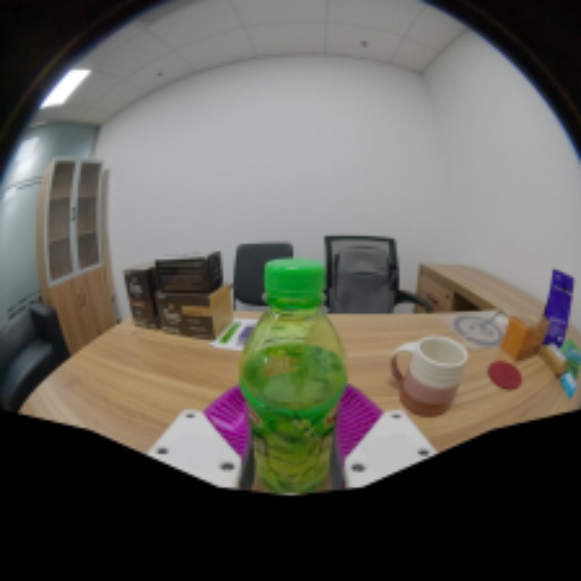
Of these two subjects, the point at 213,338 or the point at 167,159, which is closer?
the point at 213,338

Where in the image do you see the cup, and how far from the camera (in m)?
[442,367], 0.195 m

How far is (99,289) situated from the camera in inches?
64.15

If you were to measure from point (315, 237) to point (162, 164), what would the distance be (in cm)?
145.2

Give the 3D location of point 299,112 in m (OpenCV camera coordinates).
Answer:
(0.056, -1.284, 1.272)

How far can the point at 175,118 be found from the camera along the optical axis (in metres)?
1.33

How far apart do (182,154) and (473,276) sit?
2.17 meters

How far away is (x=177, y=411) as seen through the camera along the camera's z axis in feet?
0.79

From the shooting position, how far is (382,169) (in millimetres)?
1333

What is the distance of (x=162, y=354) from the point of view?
1.221 feet

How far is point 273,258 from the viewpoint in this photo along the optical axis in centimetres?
136.6

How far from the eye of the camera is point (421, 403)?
0.21m

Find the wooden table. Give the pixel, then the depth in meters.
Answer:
(143, 377), 0.297 meters

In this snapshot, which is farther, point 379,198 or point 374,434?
point 379,198

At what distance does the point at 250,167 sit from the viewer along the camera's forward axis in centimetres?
143.1

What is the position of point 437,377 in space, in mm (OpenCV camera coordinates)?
(161, 98, 199)

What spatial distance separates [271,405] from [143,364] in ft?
1.20

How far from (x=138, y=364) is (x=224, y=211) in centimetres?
141.7

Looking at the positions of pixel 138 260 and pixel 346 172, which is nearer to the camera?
pixel 346 172
